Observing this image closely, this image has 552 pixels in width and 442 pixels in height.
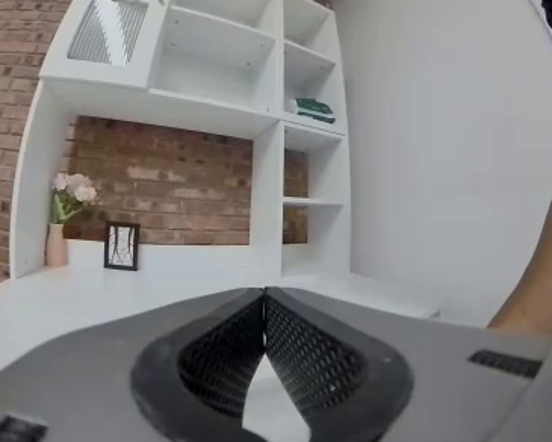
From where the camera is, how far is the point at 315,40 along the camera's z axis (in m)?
0.905

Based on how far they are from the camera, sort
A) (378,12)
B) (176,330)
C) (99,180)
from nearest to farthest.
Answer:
(176,330)
(99,180)
(378,12)

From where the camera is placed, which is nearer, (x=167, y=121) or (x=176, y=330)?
(x=176, y=330)

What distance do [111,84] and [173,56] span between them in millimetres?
406

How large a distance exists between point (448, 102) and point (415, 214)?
1.618ft

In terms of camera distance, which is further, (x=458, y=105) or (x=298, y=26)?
(x=298, y=26)

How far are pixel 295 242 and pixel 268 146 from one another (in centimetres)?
52.6

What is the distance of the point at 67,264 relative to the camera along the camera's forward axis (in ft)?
1.923

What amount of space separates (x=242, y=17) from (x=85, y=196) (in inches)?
41.06

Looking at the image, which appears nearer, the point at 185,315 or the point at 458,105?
the point at 185,315

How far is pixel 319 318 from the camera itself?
0.280ft

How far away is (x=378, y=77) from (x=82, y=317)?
1.461m

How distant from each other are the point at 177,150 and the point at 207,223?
31.5 centimetres

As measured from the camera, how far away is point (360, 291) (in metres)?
0.728

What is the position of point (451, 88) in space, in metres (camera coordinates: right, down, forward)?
(0.736, -0.502, 0.706)

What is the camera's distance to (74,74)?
377 millimetres

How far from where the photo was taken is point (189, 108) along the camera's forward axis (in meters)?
0.598

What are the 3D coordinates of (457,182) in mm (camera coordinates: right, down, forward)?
(705, -118, 755)

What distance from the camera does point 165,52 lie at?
677 millimetres

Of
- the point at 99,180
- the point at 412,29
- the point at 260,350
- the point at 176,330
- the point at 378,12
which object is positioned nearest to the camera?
the point at 176,330

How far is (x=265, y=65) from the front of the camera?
0.742m

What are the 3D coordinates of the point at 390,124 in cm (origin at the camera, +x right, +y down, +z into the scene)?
(57.2, -44.8, 98.6)

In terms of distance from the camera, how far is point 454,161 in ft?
2.478
